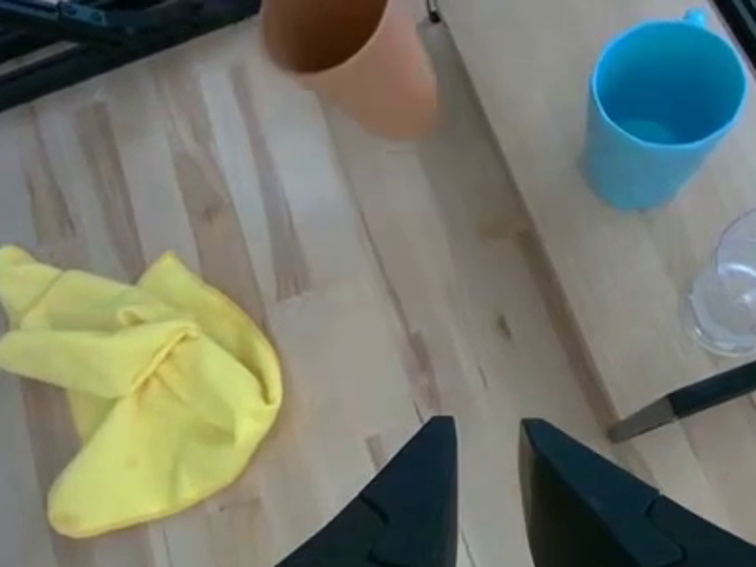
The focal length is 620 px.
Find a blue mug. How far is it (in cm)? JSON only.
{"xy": [662, 110], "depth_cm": 43.1}
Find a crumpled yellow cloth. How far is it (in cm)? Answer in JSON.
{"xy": [135, 386], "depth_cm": 46.3}
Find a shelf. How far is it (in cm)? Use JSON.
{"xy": [600, 284], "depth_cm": 42.8}
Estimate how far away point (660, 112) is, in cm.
43.4
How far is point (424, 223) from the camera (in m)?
0.502
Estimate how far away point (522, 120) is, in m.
0.468
